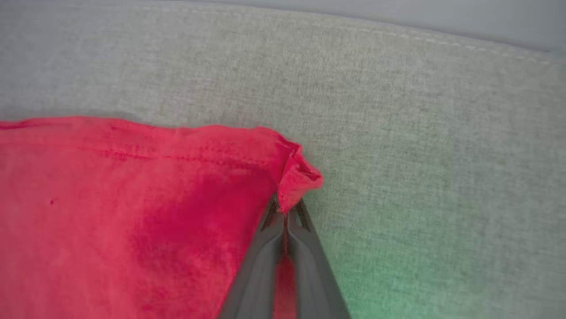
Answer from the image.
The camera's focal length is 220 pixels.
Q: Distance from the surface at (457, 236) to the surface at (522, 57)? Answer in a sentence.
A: Measured in 3D, the distance from the surface at (522, 57) to the surface at (457, 236) is 10.0 centimeters.
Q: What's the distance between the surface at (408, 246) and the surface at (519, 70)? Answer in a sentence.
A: As the crow flies, the surface at (408, 246) to the surface at (519, 70) is 10.5 centimeters.
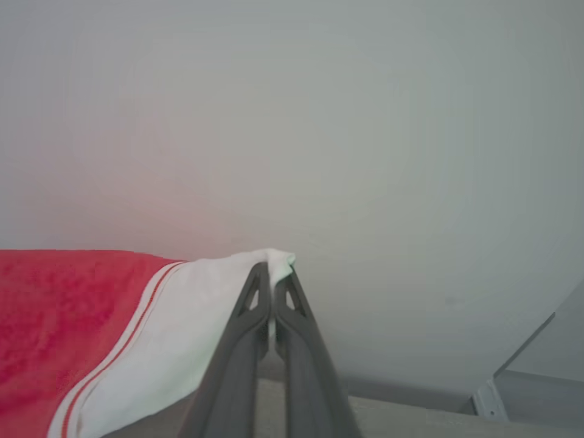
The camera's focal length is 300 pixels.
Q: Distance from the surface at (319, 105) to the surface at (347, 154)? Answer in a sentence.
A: Measured in 3D, the distance from the surface at (347, 154) to the surface at (319, 105) is 4.2 centimeters.
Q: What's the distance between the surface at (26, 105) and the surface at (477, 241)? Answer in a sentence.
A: As the crow flies, the surface at (26, 105) to the surface at (477, 241) is 38.2 centimeters.
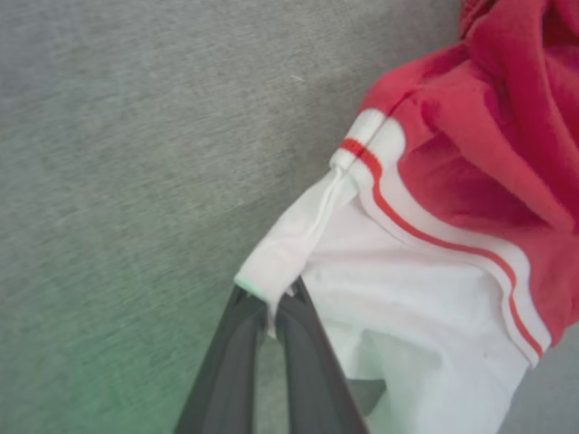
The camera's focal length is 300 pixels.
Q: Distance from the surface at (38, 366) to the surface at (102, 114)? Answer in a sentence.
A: Measured in 3D, the distance from the surface at (102, 114) to the surface at (38, 366) is 8.2 centimeters.
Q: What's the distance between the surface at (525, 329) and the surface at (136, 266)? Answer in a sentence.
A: As the crow flies, the surface at (525, 329) to the surface at (136, 266) is 17.6 centimeters.
